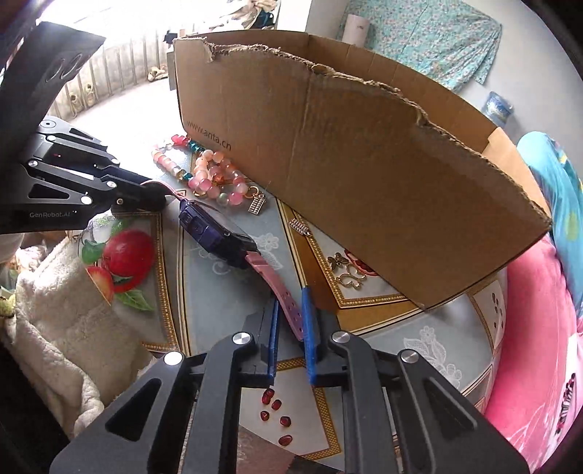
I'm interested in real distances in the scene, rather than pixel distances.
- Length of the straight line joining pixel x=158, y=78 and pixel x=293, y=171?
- 2.491 m
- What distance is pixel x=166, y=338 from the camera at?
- 0.121 m
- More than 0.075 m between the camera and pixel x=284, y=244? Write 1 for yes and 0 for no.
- 1
